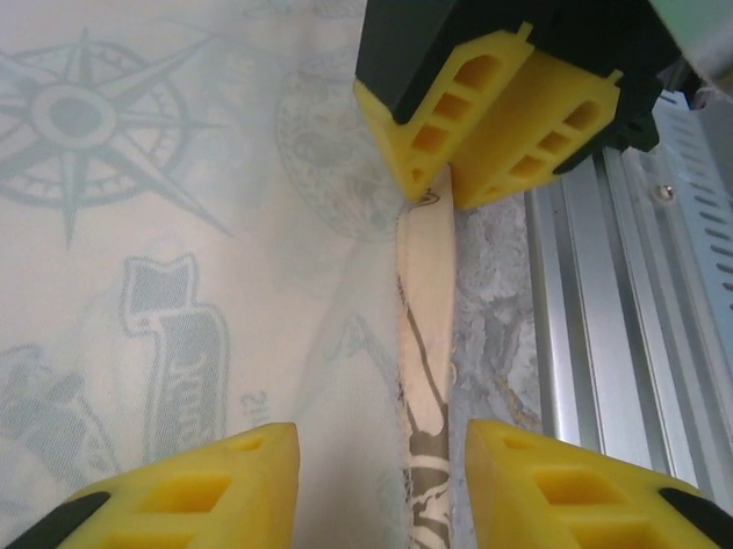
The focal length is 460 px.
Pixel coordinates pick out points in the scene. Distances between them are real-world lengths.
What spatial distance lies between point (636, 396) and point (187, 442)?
0.526 feet

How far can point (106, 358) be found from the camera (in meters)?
0.126

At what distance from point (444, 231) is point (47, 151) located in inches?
5.26

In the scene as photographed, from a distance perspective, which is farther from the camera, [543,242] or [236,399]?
[543,242]

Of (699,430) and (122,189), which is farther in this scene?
(699,430)

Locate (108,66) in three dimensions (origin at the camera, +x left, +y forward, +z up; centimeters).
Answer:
(9.7, 17.1, 7.8)

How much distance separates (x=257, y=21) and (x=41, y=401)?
0.176 m

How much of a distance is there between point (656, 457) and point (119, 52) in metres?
0.253

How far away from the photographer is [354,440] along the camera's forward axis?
12.9cm

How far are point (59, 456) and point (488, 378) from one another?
127mm

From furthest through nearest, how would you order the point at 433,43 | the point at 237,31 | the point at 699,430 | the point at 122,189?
the point at 237,31
the point at 699,430
the point at 122,189
the point at 433,43

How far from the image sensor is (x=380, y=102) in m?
0.127

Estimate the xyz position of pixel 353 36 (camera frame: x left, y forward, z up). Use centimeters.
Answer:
(0.6, 22.2, 11.6)

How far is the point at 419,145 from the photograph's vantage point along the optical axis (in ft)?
0.444

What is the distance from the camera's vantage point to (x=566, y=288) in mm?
189

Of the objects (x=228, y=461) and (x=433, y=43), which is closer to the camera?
(x=228, y=461)

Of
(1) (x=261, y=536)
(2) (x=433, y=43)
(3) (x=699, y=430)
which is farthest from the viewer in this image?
(3) (x=699, y=430)

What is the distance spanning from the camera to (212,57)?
189mm

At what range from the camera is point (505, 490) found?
0.065 meters

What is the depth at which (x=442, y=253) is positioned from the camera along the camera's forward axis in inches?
6.02

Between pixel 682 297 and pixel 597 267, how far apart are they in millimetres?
45

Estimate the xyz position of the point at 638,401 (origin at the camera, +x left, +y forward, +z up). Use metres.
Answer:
(-0.105, 0.172, -0.049)

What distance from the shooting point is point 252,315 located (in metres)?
0.143
